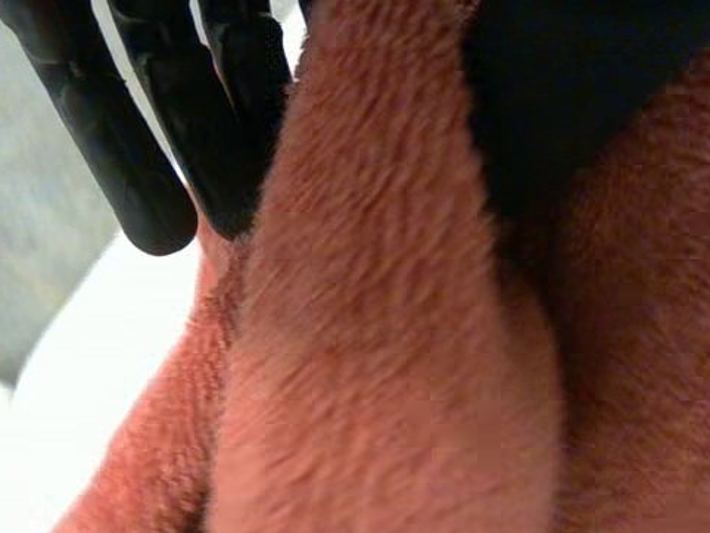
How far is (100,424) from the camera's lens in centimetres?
31.7

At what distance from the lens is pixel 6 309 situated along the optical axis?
0.487 m

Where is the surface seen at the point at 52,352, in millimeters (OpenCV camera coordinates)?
(-248, 71, 459)

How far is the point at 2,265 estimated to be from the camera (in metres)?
0.474

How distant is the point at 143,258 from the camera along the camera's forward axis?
43.2 cm

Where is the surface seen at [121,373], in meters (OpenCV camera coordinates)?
(-0.140, 0.064, 0.339)

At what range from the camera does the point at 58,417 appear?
0.370m

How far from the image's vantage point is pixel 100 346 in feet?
1.274

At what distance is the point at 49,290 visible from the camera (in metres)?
0.499

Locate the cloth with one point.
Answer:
(386, 370)

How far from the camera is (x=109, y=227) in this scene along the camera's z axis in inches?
20.03

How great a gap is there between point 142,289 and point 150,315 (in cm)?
4.5
